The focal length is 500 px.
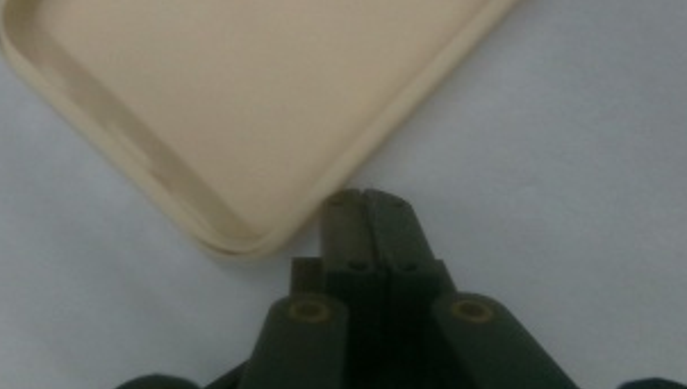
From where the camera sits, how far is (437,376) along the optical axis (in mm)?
69

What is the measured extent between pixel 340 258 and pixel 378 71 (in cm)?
4.9

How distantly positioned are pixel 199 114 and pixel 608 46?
89mm

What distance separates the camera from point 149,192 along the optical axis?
0.112 metres

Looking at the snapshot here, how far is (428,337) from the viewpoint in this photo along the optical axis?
0.237 ft

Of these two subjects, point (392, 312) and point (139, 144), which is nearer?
point (392, 312)

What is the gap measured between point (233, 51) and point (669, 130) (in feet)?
0.311

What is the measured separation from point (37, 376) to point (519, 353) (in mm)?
114

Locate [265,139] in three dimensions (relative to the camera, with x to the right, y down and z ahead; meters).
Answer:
(-0.018, -0.012, 0.111)

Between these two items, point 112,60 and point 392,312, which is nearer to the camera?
point 392,312

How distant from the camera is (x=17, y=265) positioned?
0.377 feet

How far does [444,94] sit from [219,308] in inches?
2.75

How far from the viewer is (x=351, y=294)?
0.075 m

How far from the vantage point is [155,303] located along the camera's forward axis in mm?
114

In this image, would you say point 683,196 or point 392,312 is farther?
point 683,196

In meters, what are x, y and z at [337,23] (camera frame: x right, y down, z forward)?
(-0.001, -0.037, 0.108)

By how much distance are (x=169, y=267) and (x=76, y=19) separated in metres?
0.061

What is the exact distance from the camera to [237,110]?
0.363ft

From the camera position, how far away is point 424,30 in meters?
0.107

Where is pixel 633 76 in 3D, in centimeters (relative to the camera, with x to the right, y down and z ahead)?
(6.0, -2.5, 10.6)

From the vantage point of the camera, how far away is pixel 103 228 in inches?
4.49
